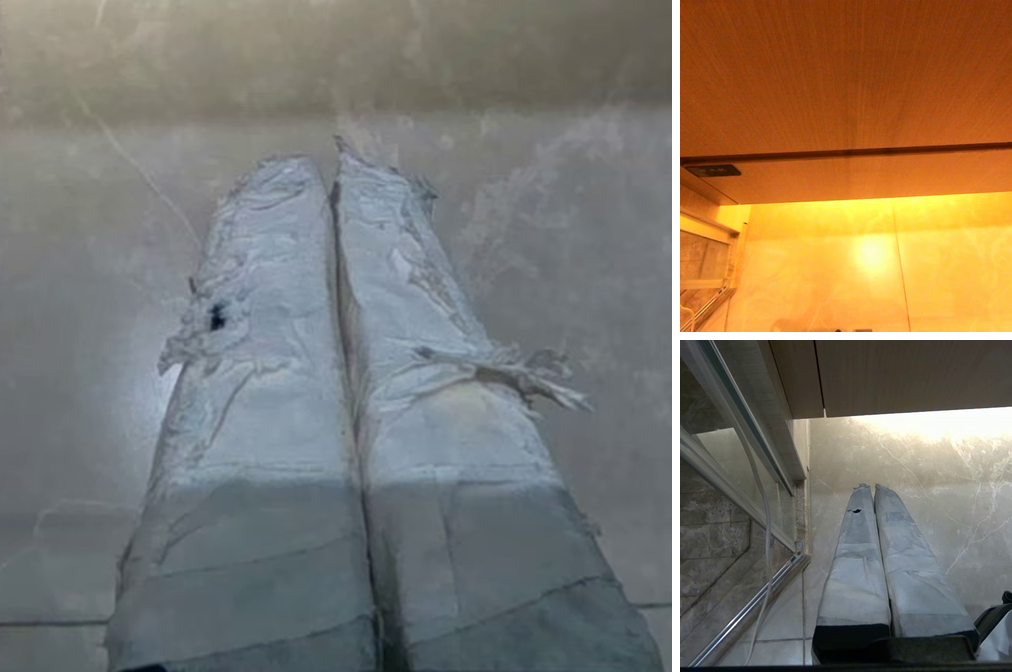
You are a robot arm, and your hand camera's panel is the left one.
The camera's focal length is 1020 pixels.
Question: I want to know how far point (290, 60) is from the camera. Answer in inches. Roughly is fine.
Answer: around 28 inches

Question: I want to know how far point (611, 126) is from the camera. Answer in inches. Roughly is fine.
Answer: around 28 inches

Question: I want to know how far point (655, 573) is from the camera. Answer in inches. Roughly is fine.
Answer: around 26 inches

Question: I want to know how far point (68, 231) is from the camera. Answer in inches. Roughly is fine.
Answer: around 26 inches

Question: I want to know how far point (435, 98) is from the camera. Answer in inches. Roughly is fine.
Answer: around 28 inches

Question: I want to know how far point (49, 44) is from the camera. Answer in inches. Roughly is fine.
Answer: around 27 inches

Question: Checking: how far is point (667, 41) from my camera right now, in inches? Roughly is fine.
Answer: around 29 inches

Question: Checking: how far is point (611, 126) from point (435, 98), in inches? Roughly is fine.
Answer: around 5 inches

